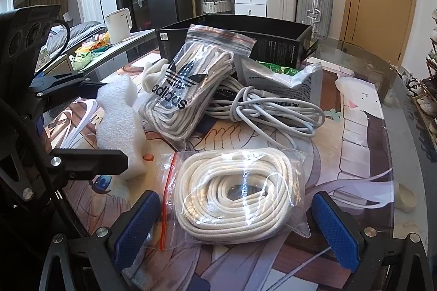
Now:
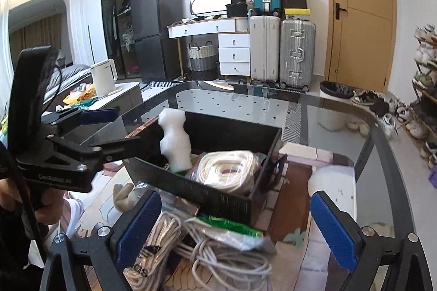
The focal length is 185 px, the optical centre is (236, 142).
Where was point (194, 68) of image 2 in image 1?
hidden
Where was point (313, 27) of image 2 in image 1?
out of view
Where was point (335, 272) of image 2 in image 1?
[376, 150]
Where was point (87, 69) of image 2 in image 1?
[99, 24]
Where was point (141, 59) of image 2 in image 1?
[153, 15]
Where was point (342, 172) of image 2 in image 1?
[364, 84]
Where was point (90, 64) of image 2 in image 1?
[99, 23]
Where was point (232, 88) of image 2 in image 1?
hidden
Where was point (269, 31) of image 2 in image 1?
out of view
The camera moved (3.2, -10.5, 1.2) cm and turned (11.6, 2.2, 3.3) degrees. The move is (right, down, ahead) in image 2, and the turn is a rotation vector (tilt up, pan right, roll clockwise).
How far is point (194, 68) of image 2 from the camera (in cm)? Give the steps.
In image 1: hidden, so can't triangulate
Depth ≈ 204.8 cm
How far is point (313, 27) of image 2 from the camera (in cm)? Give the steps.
In image 1: out of view, so can't triangulate
Depth ≈ 137.2 cm
